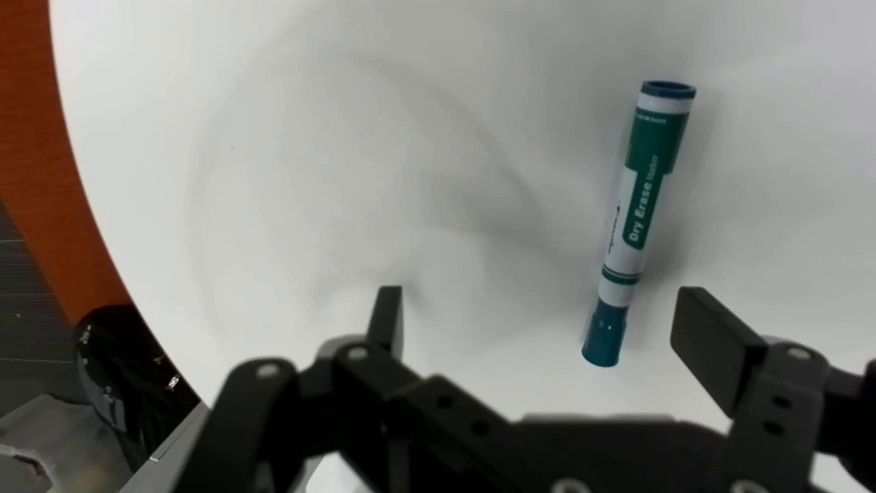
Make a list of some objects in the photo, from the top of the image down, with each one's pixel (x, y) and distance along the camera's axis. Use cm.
- green dry erase marker: [663, 108]; 17.4 cm
- black bag: [130, 382]; 134.6 cm
- clear plastic bin: [76, 452]; 168.8 cm

